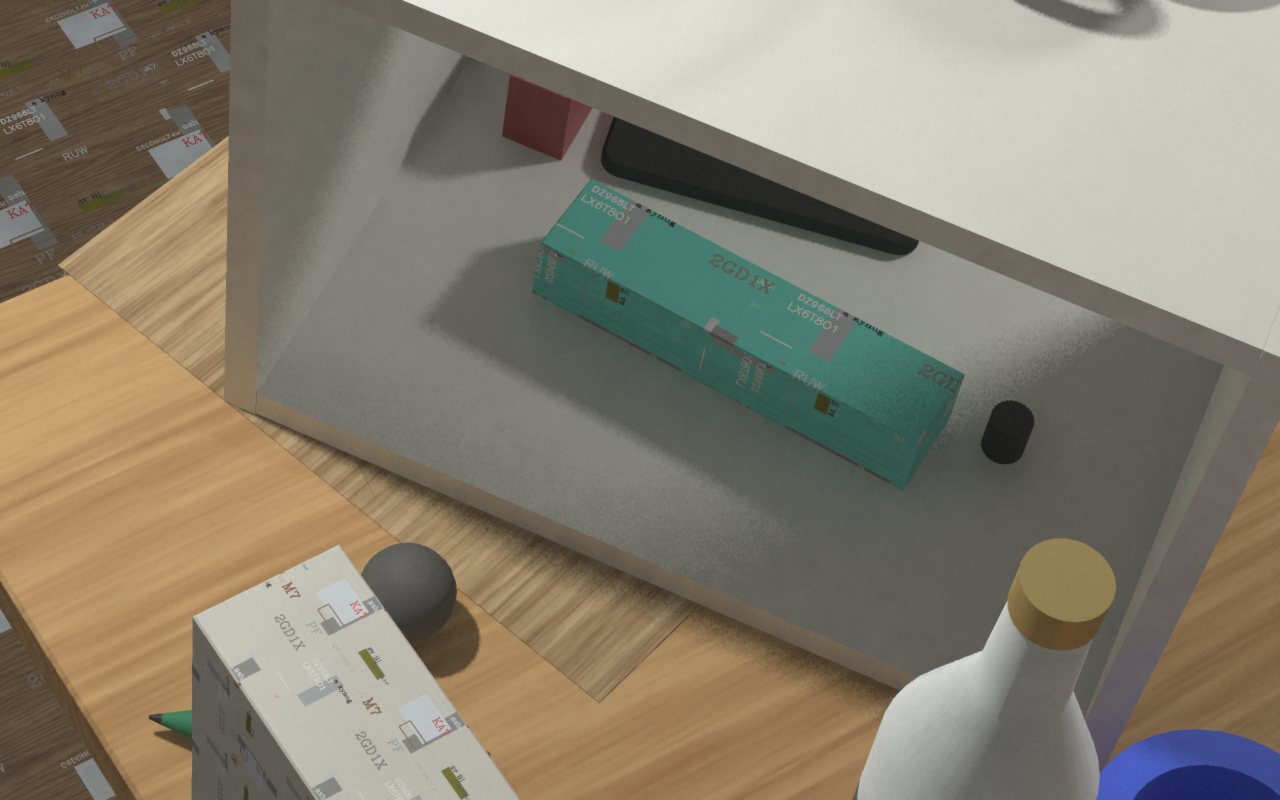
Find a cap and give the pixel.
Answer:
(1007,432)

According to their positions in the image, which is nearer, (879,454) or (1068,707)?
(1068,707)

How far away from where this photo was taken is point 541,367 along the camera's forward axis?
1320mm

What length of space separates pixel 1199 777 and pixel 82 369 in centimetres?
49.2

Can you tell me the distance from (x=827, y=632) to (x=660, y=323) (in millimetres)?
152

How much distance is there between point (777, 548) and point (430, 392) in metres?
0.161

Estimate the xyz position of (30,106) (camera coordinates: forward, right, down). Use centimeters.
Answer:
(255.7, -50.3, -24.2)

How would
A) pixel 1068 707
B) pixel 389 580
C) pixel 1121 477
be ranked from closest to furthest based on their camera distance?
1. pixel 1068 707
2. pixel 389 580
3. pixel 1121 477

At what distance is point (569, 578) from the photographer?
127.8 centimetres

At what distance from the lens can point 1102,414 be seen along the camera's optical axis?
134.1 centimetres

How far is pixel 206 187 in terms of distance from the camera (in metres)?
1.373

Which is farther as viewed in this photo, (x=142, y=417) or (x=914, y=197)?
(x=142, y=417)

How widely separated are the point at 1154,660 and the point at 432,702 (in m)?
0.309

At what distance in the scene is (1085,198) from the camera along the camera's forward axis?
1.054 m

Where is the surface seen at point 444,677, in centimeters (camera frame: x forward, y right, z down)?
(124.5, -7.9, 11.2)

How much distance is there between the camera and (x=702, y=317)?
1.300 meters

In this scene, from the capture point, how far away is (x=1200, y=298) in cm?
103.5

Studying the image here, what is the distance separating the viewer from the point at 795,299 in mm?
1312
